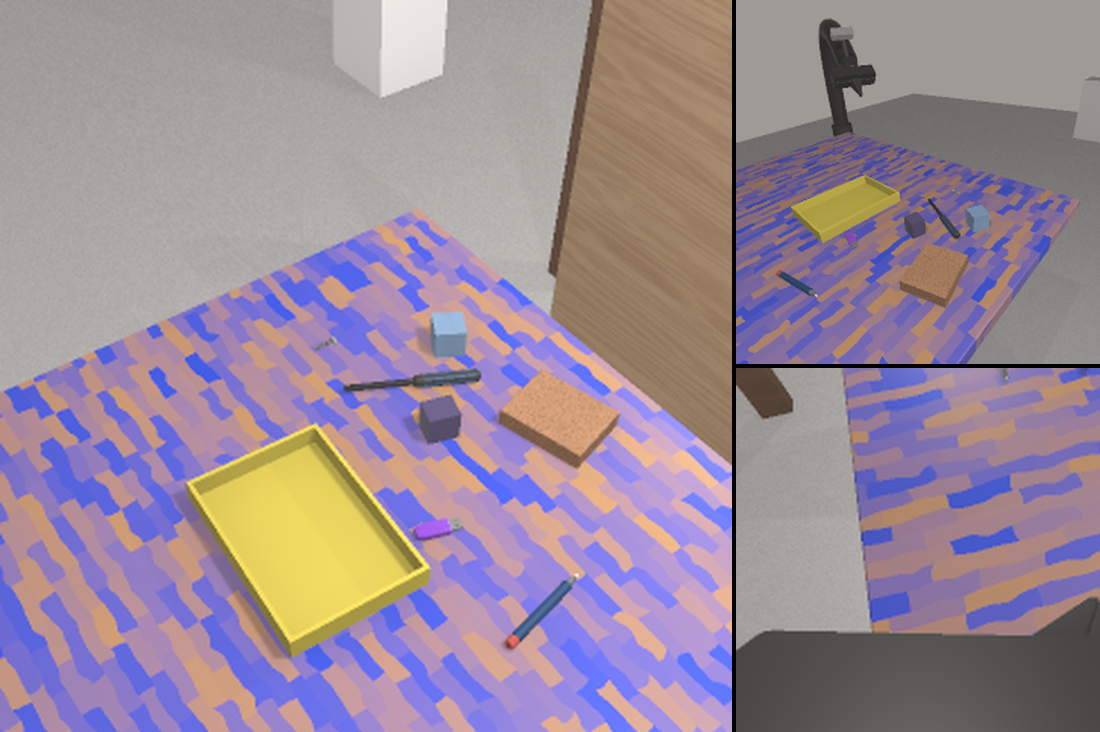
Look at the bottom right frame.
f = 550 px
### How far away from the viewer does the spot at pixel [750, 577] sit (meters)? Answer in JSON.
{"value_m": 1.71}

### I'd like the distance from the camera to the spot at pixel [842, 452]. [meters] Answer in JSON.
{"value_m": 1.87}

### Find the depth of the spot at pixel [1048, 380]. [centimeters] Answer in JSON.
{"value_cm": 51}

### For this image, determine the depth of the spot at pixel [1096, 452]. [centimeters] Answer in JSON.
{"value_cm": 45}

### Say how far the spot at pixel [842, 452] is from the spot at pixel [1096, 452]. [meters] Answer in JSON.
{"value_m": 1.48}

